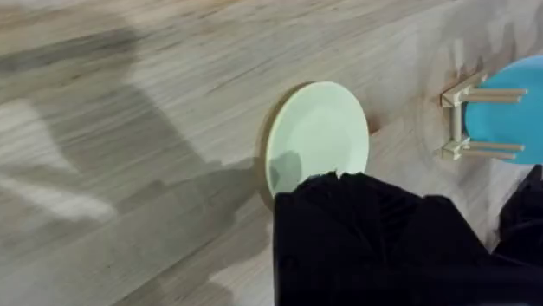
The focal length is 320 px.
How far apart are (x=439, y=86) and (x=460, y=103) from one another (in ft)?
0.11

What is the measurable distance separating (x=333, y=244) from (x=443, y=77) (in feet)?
1.06

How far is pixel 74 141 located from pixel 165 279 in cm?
9.9

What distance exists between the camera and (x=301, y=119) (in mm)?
241

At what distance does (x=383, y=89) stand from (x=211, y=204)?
20.0cm

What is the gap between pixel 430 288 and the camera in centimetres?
10.2

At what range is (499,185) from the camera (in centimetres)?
55.5

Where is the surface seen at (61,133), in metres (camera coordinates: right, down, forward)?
(-0.102, -0.009, 0.151)

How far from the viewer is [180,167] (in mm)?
191

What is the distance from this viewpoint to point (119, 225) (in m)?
0.17

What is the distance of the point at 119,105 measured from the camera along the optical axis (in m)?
0.17

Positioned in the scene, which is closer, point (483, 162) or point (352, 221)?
point (352, 221)

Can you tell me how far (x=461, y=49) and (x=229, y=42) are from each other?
326 mm

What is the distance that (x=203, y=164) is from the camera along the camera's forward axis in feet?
0.66

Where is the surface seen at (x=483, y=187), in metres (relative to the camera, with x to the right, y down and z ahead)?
(0.340, 0.056, 0.510)

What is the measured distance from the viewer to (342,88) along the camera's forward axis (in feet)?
0.85

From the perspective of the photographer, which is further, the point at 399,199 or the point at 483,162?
the point at 483,162

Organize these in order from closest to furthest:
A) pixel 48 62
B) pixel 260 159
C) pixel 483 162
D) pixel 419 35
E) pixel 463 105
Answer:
pixel 48 62, pixel 260 159, pixel 419 35, pixel 463 105, pixel 483 162

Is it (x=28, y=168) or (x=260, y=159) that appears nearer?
(x=28, y=168)

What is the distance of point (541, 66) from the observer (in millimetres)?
345

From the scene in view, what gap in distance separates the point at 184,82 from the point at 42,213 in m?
0.10

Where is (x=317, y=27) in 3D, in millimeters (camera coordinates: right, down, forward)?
(35, -96, 242)

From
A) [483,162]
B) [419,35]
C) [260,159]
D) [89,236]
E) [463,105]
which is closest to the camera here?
[89,236]
